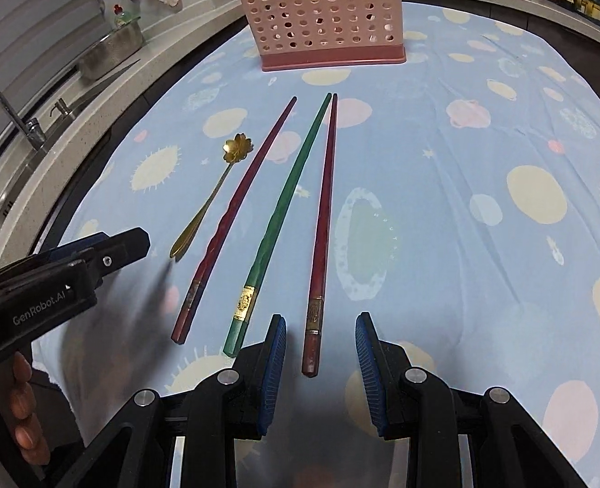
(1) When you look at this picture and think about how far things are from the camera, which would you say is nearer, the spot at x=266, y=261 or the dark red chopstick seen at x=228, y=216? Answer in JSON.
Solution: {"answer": "spot at x=266, y=261"}
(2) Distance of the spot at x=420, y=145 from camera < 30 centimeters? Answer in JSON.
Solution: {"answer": true}
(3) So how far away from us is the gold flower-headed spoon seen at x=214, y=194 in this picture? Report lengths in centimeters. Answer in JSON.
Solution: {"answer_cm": 20.9}
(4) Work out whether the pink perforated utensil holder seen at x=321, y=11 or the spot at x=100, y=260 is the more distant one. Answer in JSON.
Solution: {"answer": "pink perforated utensil holder seen at x=321, y=11"}
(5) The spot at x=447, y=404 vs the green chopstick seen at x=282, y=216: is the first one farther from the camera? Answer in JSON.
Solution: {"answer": false}
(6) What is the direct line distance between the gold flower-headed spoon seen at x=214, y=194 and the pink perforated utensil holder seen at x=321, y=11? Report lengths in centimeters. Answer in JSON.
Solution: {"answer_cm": 23.3}
